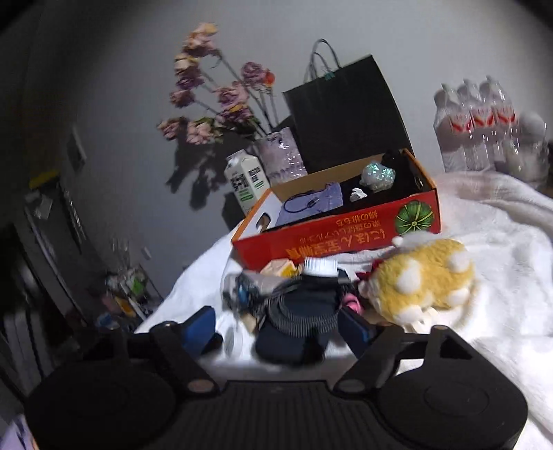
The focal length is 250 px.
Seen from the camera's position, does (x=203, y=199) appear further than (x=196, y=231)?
No

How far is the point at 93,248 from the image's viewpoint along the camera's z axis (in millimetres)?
2246

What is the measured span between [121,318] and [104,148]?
4.898 ft

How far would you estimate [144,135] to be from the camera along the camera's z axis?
1.021 m

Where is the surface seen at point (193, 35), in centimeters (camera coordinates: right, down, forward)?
(-17.0, -43.5, 36.6)

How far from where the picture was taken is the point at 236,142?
2.690ft

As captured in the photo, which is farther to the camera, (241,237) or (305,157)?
(305,157)

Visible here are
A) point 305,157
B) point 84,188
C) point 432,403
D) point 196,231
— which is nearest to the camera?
point 432,403

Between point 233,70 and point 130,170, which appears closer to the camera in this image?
point 233,70

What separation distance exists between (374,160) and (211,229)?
80.3cm

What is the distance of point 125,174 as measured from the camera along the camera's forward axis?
4.147 feet

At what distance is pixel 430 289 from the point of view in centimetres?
18.2

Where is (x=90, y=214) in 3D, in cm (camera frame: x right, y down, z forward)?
(-170.5, -32.0, 188.6)

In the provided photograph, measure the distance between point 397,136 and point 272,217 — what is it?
331mm

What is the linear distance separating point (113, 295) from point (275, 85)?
189.4 centimetres

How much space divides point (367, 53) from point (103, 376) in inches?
28.53

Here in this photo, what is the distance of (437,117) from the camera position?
1.577ft

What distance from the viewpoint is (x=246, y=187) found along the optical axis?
2.211 ft

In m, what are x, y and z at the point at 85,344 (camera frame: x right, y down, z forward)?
(-0.065, 0.032, 0.065)

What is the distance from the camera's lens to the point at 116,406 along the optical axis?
0.041 meters

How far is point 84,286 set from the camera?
214.9 cm

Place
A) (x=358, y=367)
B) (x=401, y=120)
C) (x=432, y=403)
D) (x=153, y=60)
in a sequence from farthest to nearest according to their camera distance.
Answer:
(x=153, y=60) > (x=401, y=120) > (x=358, y=367) > (x=432, y=403)

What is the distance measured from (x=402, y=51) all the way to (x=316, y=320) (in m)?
0.638
